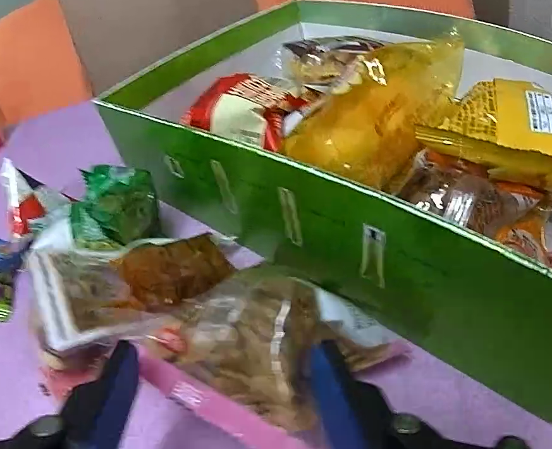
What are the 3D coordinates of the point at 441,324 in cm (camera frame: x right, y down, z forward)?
(5.8, 3.3, 12.3)

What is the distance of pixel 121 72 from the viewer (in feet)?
2.327

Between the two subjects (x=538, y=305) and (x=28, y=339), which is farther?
(x=28, y=339)

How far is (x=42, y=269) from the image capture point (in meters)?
0.137

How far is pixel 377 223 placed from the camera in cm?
11.5

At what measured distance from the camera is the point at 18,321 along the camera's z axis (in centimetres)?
18.1

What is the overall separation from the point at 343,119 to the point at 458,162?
1.99 inches

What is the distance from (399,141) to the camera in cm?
14.6

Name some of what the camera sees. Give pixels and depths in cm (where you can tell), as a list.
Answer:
- green box (367, 246): 12.6 cm
- clear pink-edged snack bag (247, 353)

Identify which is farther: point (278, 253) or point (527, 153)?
point (278, 253)

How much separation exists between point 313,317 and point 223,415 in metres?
0.040

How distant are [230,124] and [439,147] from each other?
0.117 m

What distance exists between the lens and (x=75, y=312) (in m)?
0.123

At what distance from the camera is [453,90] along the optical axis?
0.511 feet

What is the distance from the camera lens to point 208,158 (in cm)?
15.9

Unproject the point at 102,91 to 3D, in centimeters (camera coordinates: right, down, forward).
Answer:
(-36.0, -29.0, 73.4)

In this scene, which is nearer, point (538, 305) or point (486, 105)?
point (538, 305)

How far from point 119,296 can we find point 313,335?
0.254 ft
